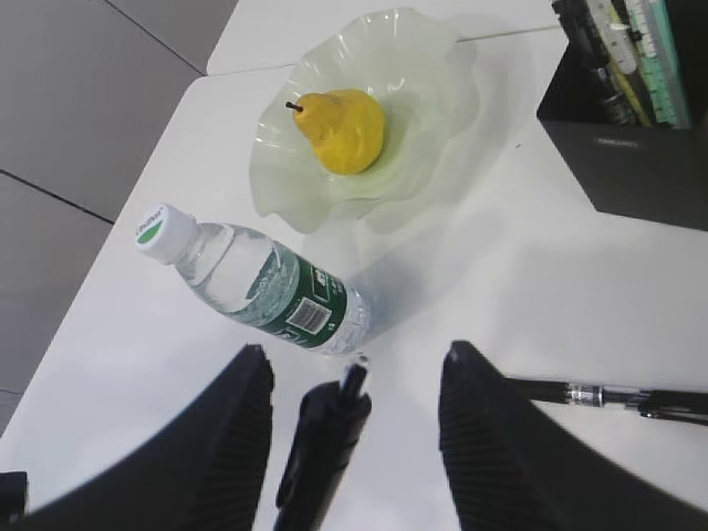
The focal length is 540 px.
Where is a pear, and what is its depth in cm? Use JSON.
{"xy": [341, 132], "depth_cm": 44.9}
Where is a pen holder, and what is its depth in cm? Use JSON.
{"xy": [636, 145], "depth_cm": 24.9}
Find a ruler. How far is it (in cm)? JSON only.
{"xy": [616, 38], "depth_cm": 27.4}
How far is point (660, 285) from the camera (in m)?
0.302
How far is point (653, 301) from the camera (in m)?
0.301
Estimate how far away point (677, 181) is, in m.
0.262
